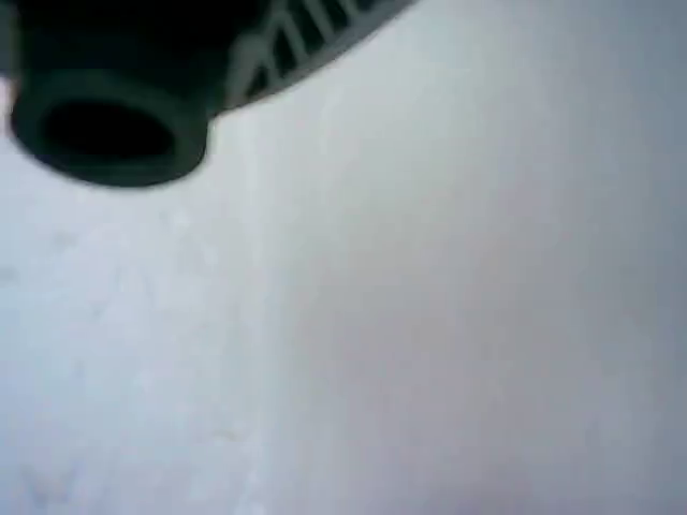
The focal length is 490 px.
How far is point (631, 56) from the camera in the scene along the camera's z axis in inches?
9.49

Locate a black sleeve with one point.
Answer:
(107, 129)

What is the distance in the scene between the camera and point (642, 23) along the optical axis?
24.1 centimetres
